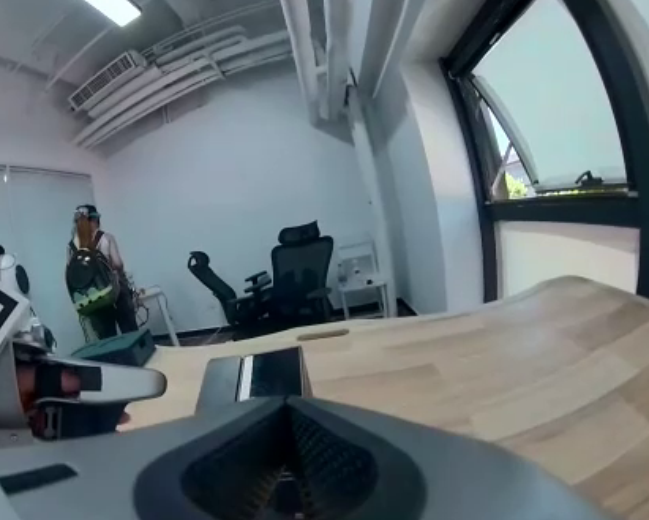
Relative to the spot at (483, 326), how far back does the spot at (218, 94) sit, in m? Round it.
1.7 m
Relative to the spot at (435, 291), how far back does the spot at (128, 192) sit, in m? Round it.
0.8 m
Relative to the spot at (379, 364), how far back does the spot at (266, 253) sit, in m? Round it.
2.0 m
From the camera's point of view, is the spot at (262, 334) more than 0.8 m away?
yes
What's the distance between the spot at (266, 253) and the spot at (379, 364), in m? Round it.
2.1 m
